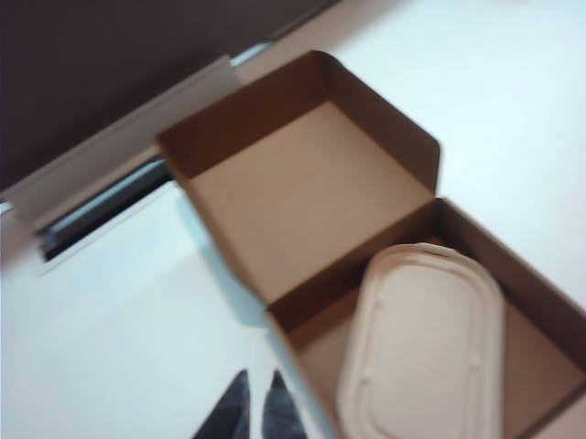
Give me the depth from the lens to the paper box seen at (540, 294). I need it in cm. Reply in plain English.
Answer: Estimated at 34.4 cm.
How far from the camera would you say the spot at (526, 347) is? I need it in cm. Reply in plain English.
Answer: Approximately 36.1 cm.
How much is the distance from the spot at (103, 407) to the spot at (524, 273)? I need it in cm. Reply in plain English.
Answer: It comes to 40.4 cm.
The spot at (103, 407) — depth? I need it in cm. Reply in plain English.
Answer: Depth: 40.2 cm.
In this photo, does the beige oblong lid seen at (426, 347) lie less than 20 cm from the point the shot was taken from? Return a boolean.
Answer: false
